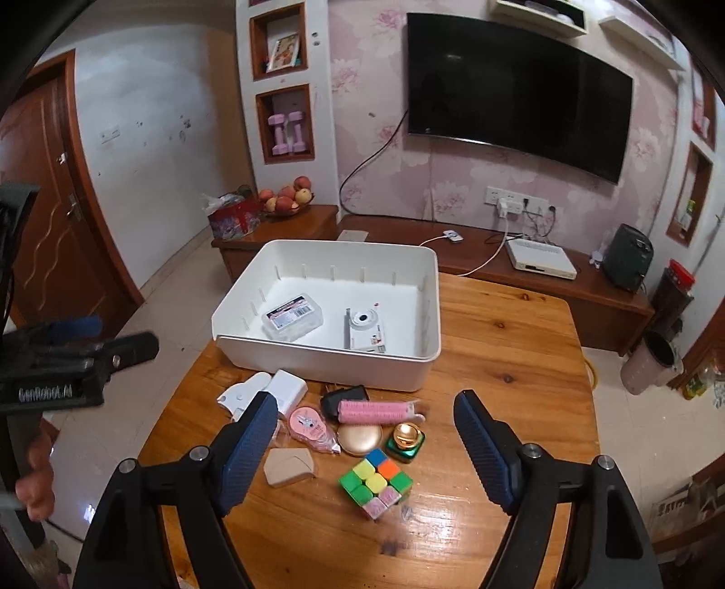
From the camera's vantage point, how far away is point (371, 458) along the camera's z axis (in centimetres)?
25.5

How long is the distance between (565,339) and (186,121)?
267.2cm

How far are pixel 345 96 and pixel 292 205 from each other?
1.935 ft

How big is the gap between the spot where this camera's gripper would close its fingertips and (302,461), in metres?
0.206

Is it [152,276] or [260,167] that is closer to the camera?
[260,167]

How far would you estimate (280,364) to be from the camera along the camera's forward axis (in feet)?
1.181

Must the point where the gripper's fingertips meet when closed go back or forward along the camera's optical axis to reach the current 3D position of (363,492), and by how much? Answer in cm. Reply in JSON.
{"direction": "forward", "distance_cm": 10.1}

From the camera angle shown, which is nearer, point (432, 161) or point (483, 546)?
point (483, 546)

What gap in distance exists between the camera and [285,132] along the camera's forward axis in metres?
1.118

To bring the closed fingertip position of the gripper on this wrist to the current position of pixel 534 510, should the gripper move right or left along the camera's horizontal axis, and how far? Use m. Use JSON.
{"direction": "right", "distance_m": 0.039}

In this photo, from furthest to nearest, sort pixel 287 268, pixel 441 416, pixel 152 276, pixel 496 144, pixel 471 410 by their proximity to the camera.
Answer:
pixel 152 276
pixel 496 144
pixel 287 268
pixel 441 416
pixel 471 410

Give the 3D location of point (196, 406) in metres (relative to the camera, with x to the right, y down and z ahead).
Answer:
(-0.254, 0.129, 0.348)

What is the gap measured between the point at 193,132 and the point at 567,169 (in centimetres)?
262.8

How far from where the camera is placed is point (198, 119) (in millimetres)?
1572

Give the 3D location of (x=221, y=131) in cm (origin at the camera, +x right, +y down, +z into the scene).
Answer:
(-134.0, -174.5, 188.5)

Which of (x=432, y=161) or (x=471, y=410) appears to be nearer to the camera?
(x=471, y=410)

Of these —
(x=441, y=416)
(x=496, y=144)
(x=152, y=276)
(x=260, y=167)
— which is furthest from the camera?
(x=152, y=276)

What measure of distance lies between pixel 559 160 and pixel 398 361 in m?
1.259

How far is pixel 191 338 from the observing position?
1.326 m

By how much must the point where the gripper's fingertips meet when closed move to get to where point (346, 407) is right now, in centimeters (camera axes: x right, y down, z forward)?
(-2.4, 6.2, 17.4)

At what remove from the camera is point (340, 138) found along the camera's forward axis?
3.730ft

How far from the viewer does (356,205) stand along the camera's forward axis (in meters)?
1.387

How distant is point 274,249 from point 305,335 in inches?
7.43

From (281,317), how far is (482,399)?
1.066 ft

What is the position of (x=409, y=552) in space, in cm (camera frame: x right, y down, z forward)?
(4.6, 24.8, 22.0)

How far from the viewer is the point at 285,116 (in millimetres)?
1040

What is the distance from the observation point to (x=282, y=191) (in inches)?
43.64
